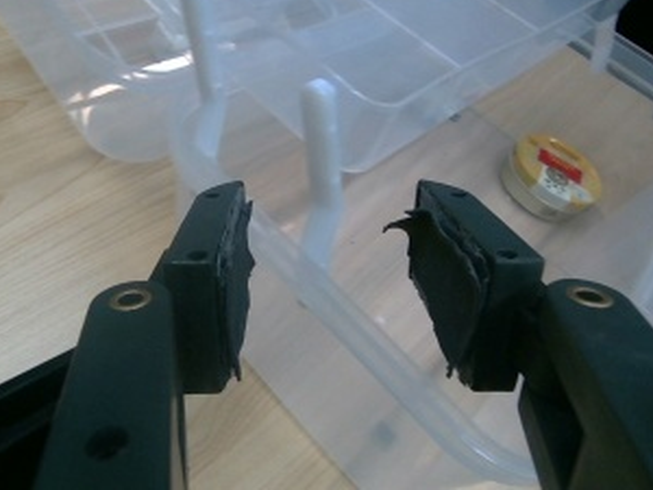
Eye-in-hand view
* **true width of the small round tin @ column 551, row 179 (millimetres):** 63
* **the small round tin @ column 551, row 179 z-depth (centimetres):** 33.9
